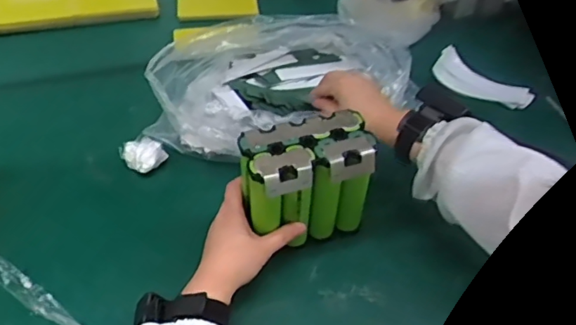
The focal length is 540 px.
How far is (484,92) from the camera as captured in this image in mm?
873

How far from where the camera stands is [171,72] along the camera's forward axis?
74.1 cm

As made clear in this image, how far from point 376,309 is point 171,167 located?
326mm

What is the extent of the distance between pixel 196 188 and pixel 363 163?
24.5 centimetres

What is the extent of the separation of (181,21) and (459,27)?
52.6 cm

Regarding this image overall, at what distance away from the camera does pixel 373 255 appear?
63.2 centimetres

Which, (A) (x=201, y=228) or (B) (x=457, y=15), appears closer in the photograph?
(A) (x=201, y=228)

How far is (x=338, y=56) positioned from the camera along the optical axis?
0.889 meters

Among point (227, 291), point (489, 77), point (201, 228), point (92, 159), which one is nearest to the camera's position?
point (227, 291)

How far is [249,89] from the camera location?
0.758 meters

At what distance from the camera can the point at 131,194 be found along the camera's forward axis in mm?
684

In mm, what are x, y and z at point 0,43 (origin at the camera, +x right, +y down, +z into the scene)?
(-487, -202, 907)

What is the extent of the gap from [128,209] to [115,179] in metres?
0.058

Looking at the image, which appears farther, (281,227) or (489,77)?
(489,77)

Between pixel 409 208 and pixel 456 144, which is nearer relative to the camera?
pixel 456 144

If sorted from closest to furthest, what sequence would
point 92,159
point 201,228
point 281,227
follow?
point 281,227 < point 201,228 < point 92,159

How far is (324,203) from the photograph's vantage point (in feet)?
1.940

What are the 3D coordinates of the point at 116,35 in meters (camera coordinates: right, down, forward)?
(-0.304, -0.225, 0.952)

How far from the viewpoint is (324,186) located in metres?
0.571

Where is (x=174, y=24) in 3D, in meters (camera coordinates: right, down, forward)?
(-0.201, -0.245, 0.950)

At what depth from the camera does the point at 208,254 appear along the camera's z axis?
1.820ft

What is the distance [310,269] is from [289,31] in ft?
1.195

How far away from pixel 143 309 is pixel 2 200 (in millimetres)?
254
